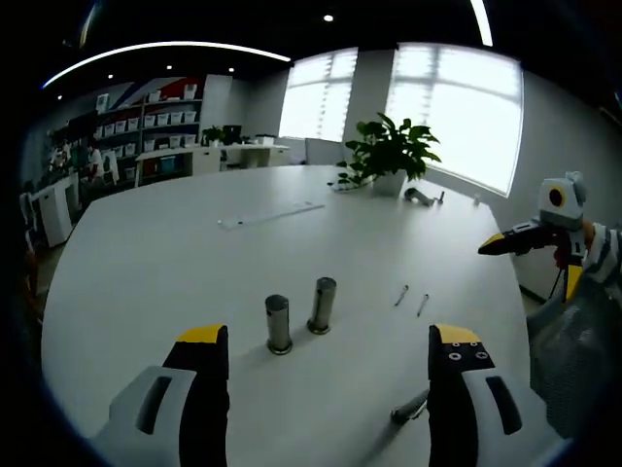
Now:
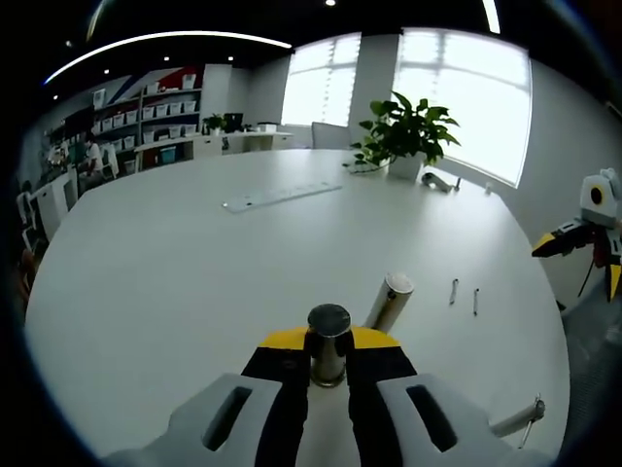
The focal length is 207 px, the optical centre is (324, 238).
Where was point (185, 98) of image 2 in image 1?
[185, 108]
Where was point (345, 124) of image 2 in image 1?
[339, 138]
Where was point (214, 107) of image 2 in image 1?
[213, 119]
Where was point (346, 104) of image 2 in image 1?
[341, 118]
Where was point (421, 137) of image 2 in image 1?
[405, 155]
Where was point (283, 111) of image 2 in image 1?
[280, 124]
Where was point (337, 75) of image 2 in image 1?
[334, 89]
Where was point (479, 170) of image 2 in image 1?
[469, 181]
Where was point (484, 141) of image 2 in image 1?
[475, 153]
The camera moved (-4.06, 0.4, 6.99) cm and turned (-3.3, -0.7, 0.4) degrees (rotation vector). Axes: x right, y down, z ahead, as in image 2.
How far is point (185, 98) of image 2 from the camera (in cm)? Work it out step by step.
In image 1: (185, 108)
Lens distortion: too large to triangulate
Estimated depth: about 300.7 cm
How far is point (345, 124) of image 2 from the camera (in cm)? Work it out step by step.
In image 1: (339, 138)
Lens distortion: too large to triangulate
Estimated depth: about 280.0 cm
